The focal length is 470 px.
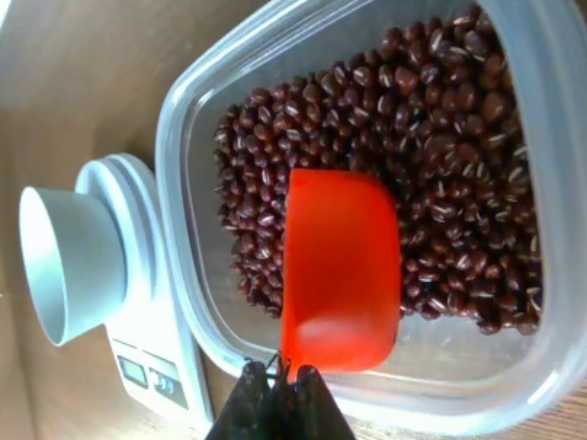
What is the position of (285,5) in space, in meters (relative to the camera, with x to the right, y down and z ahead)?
(-0.002, -0.059, 0.128)

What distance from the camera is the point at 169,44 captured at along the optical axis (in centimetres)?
33.2

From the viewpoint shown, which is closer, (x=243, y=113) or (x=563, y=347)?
(x=563, y=347)

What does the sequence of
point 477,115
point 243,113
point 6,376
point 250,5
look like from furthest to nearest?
point 6,376
point 250,5
point 243,113
point 477,115

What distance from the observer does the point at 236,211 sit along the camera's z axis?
0.651 ft

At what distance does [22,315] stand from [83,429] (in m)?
0.368

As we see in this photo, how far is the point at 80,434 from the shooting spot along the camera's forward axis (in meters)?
0.701

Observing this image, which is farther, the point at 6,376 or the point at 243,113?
the point at 6,376

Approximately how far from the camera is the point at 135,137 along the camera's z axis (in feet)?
1.303

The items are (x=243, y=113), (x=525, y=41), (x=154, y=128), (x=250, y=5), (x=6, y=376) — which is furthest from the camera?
(x=6, y=376)

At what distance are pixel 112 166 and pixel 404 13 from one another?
0.290 metres

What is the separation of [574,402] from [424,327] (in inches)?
2.28

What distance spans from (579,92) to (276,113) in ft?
0.358

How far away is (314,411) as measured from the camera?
71mm

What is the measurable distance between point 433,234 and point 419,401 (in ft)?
0.156

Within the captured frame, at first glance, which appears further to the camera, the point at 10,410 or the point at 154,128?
the point at 10,410

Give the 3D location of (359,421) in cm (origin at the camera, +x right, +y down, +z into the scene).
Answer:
(3.3, 10.1, 23.7)

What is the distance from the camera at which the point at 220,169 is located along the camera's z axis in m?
0.201

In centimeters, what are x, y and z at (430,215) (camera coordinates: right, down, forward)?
(4.0, -0.1, 13.8)

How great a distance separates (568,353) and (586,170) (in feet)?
0.111

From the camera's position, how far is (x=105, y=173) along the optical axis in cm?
35.4

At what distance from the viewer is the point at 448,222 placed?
0.135m

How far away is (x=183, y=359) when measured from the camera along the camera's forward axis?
34.0 centimetres
